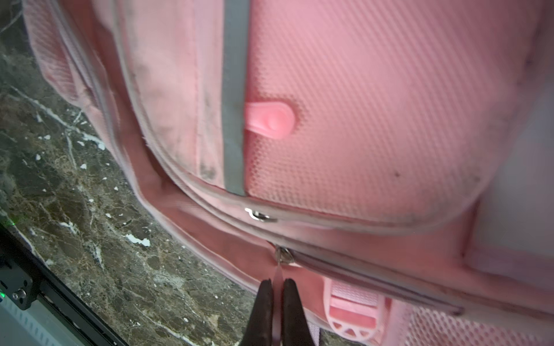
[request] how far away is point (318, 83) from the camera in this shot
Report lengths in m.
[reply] Somewhere near 0.060 m.
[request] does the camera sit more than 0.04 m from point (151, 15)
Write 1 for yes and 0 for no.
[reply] 1
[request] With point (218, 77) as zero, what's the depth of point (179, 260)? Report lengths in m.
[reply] by 0.133 m
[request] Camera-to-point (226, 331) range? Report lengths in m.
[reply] It's about 0.201 m away.
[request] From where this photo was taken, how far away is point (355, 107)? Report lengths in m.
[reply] 0.060 m, roughly.
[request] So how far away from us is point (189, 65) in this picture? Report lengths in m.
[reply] Point (189, 65) sits about 0.072 m away.
